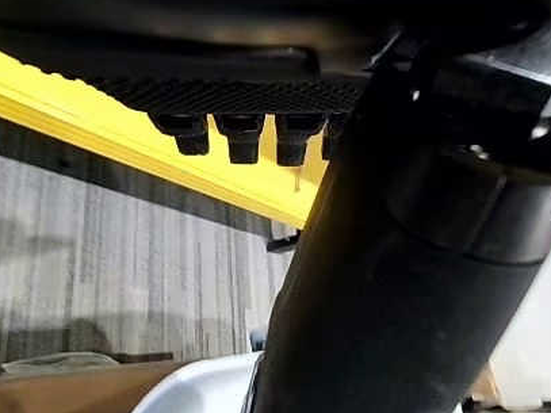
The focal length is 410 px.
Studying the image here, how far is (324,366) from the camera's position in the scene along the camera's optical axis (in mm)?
87

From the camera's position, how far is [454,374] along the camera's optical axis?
0.083 m

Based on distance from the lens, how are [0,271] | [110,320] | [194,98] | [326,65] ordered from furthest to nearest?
1. [110,320]
2. [0,271]
3. [194,98]
4. [326,65]

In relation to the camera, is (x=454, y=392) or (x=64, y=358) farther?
(x=64, y=358)

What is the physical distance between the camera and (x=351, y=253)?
0.255 feet

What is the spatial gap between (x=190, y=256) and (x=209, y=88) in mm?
749

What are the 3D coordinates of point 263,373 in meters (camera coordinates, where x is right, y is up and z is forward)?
(-0.003, -0.041, 0.104)

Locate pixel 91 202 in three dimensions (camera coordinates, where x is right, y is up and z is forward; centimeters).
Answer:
(-29.7, 0.7, 66.2)

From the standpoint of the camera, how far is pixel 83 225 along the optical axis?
25.24 inches

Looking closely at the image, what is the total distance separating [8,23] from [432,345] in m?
0.087

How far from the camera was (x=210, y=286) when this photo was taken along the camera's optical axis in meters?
0.825

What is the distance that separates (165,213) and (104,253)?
0.150 metres

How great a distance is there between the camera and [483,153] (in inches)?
2.48

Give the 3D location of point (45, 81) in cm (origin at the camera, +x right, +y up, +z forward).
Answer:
(-23.8, 12.9, 42.2)

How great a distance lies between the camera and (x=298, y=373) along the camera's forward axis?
92 millimetres

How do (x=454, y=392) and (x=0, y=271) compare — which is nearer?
(x=454, y=392)

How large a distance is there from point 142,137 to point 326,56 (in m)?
0.493

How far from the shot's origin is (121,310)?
25.87 inches

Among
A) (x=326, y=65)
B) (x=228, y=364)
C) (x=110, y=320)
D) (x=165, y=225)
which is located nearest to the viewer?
(x=326, y=65)

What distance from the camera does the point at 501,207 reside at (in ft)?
0.210

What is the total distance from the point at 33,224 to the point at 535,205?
64.5 centimetres
